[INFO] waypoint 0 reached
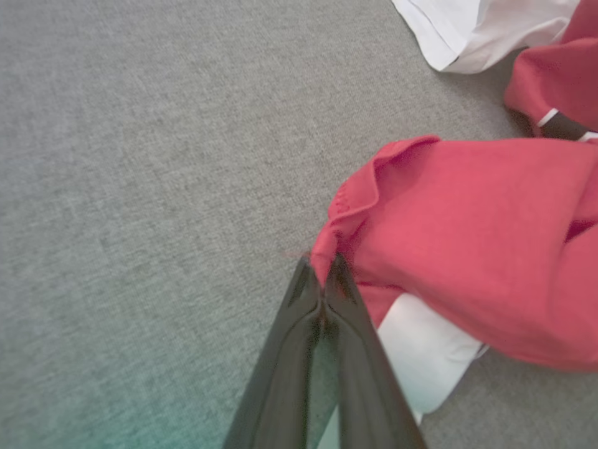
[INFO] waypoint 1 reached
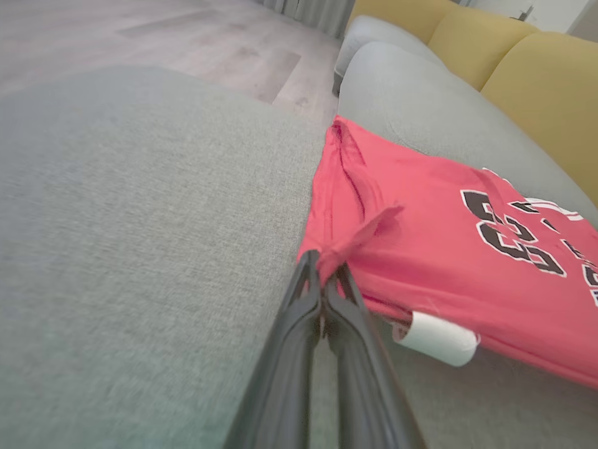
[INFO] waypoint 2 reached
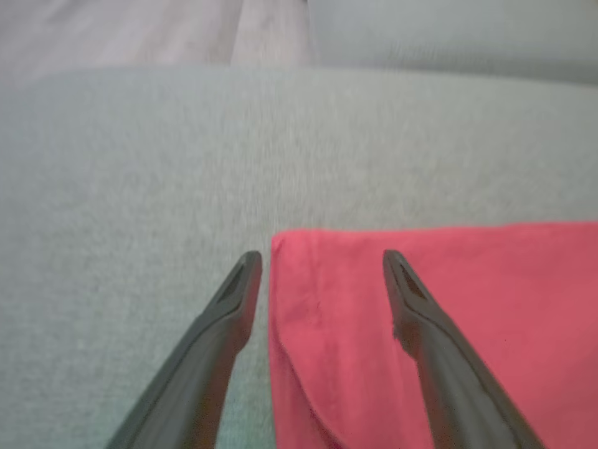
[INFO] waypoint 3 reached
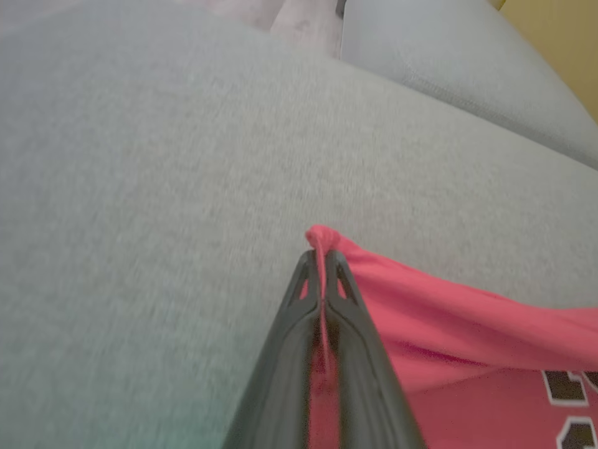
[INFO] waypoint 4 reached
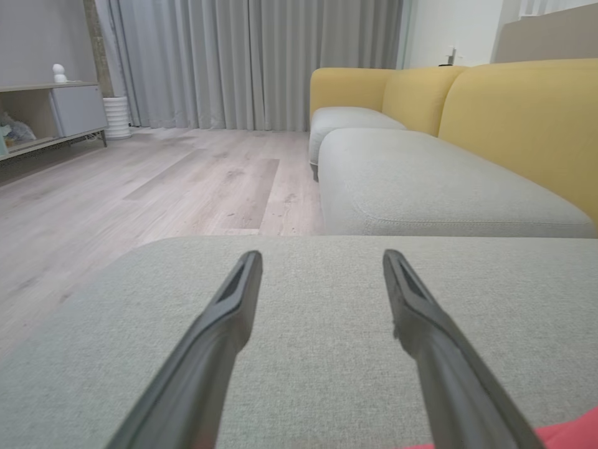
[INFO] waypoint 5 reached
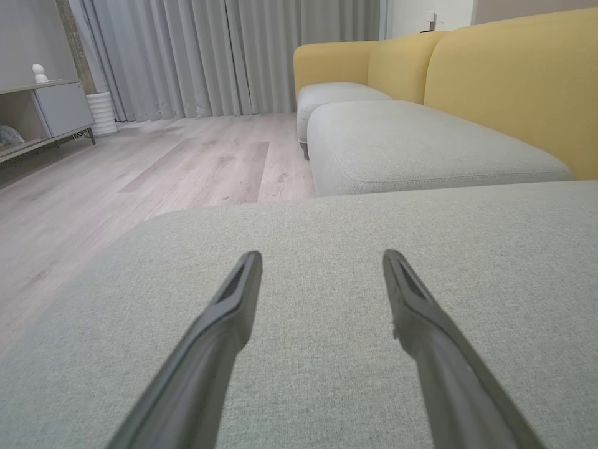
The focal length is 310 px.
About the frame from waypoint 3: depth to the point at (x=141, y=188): 0.161 meters
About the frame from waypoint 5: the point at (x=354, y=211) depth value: 0.414 meters
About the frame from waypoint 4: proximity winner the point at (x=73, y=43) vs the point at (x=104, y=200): The point at (x=104, y=200)
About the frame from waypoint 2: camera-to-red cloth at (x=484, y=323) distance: 0.113 meters
